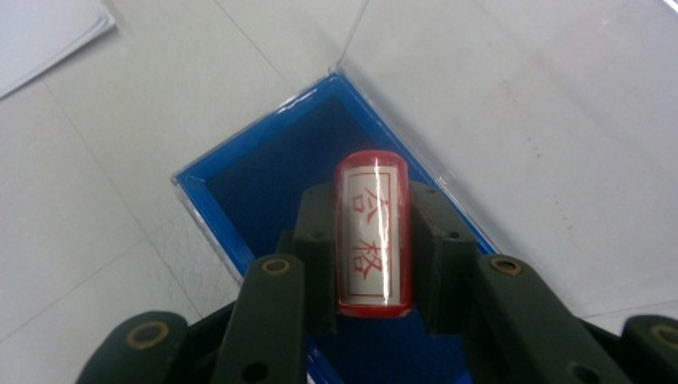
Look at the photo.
From where this photo was taken, how far away is the blue box at (264, 172) in millimetres? Roughly is fine. Just the number. Answer None if you can't see it.
Answer: 141
Estimate how far from the lens the red stamp is. Measure in millimetres. Roughly is fine. Just the number. Answer None if you can't see it.
Answer: 88
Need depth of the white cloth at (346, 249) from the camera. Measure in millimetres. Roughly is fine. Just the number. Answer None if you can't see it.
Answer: None
